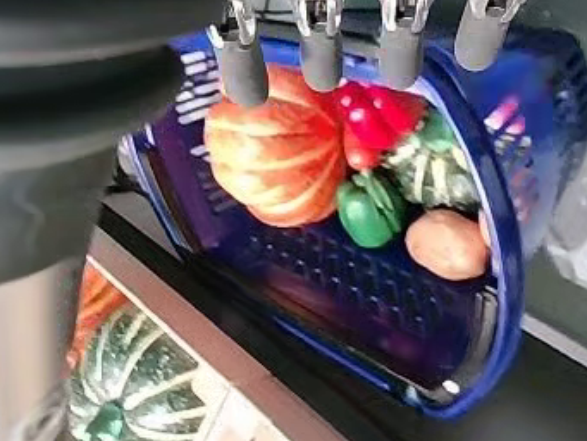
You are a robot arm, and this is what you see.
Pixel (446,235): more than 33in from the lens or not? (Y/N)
N
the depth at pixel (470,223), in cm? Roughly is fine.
Approximately 54cm.
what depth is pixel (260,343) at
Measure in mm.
It's 572mm away.
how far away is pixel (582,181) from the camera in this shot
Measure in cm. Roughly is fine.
It's about 66cm away.
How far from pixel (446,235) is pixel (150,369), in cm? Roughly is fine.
approx 33cm
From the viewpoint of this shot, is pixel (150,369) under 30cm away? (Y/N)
N
